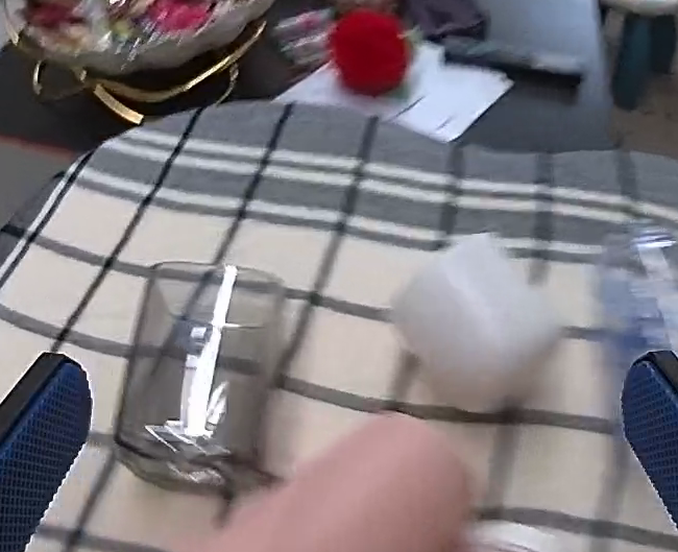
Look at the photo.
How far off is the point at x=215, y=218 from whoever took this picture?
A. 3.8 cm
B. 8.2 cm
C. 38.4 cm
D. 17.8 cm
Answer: C
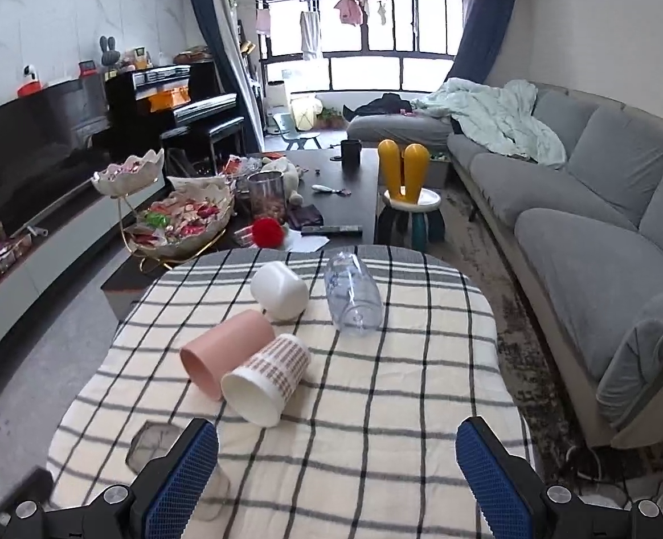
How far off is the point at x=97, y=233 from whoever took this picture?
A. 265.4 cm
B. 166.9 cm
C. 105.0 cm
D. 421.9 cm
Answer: B
